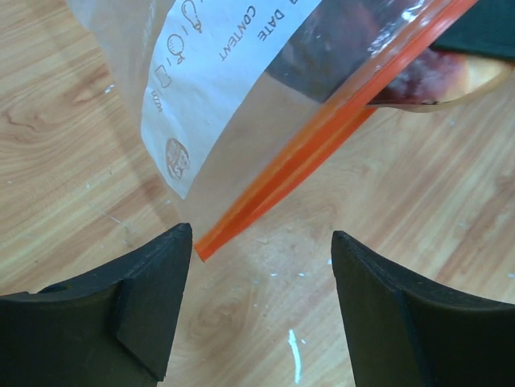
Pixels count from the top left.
**Question:** The bag at [244, 93] within 10 cm of the fingers' ends?
**Answer:** Yes

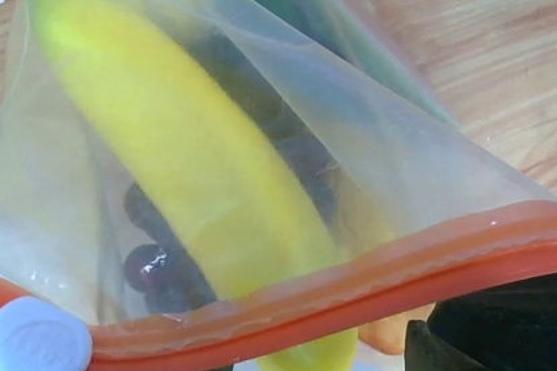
**Question:** The white slider within 4.3 cm of the fingers' ends?
**Answer:** No

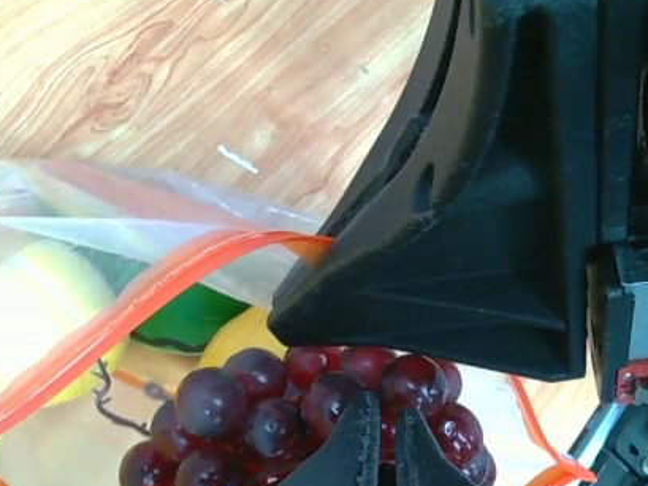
**Question:** The round yellow fruit at [7, 312] within 10 cm of the fingers' ends?
**Answer:** No

